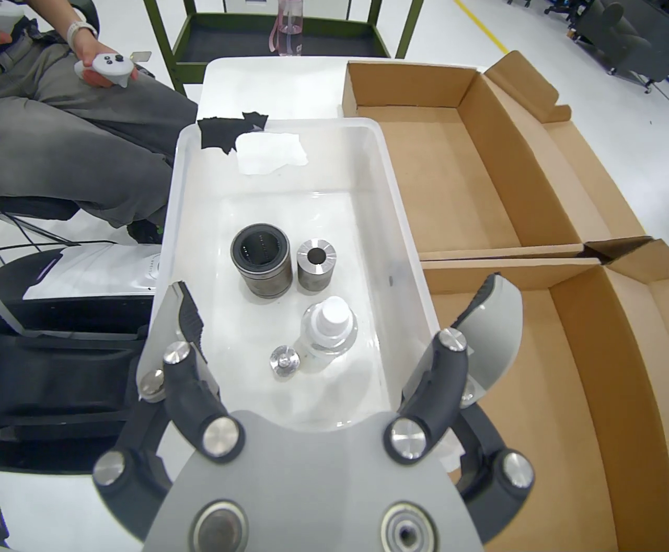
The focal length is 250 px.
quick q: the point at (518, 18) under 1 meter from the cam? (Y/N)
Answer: N
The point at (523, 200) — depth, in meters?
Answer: 0.311 meters
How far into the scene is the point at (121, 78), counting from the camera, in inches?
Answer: 17.5 inches
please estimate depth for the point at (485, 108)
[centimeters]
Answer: 36.5 centimeters
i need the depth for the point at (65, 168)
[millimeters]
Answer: 409 millimeters
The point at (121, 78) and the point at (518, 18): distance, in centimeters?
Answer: 389.4 centimeters
